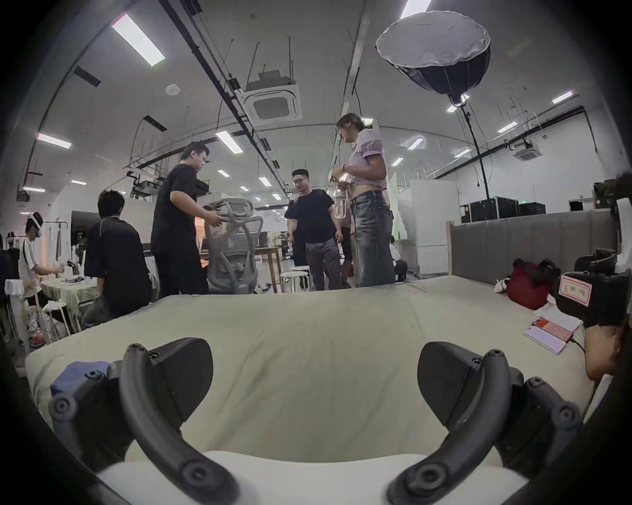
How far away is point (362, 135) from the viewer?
0.994 metres

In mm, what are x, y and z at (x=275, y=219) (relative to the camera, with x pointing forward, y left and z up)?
(7467, 1670, 1368)

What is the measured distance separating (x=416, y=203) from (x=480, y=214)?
6.168 feet

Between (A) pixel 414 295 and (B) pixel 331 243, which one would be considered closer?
(A) pixel 414 295

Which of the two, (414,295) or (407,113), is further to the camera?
(407,113)

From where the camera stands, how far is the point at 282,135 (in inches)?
224.13

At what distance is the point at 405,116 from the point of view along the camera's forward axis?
4630mm

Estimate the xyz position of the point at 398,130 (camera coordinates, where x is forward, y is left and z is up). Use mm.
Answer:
(5477, -2989, 4495)

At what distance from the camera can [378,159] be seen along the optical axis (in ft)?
3.223

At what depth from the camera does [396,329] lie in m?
0.513

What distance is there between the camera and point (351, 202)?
1176 mm

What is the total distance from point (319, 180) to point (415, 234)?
582.7cm

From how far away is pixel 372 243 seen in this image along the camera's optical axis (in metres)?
1.075

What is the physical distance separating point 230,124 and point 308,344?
559.2 centimetres

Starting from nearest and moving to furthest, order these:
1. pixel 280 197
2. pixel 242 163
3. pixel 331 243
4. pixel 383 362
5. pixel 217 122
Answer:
1. pixel 383 362
2. pixel 331 243
3. pixel 217 122
4. pixel 242 163
5. pixel 280 197

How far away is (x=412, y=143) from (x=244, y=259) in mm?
7484

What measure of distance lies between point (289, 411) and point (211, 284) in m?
1.371

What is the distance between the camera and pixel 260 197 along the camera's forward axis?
765.0 cm

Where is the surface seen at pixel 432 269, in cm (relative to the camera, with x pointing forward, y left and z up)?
(294.7, -207.3, -29.1)

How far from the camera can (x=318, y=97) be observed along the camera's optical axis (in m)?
3.937

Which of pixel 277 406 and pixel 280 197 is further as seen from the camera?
pixel 280 197

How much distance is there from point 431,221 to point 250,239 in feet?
9.676

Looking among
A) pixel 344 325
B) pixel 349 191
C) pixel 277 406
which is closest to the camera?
pixel 277 406
